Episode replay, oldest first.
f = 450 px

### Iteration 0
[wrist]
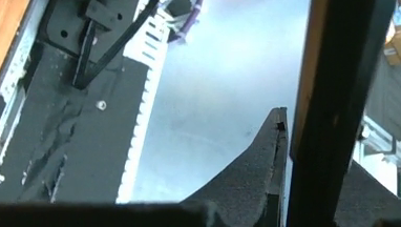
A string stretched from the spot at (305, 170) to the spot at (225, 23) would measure 491 millimetres.
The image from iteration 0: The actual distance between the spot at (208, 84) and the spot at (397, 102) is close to 2903 millimetres.

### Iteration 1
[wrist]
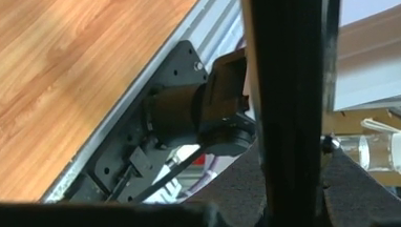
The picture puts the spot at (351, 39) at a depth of 309 millimetres.
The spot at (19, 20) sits 384 millimetres from the camera.
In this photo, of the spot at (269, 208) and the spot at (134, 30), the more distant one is the spot at (134, 30).
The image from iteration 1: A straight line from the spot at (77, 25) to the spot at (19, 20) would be 55 millimetres long.
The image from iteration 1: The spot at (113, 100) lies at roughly 462 millimetres from the camera.
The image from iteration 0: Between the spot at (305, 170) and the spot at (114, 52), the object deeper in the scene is the spot at (114, 52).
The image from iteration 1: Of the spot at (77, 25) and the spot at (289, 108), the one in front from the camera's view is the spot at (289, 108).
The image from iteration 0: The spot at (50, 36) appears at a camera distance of 378 millimetres.
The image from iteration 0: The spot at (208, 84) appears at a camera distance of 507 millimetres.
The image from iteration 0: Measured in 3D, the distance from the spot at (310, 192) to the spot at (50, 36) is 348 millimetres.
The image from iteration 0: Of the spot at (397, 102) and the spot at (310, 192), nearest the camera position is the spot at (310, 192).
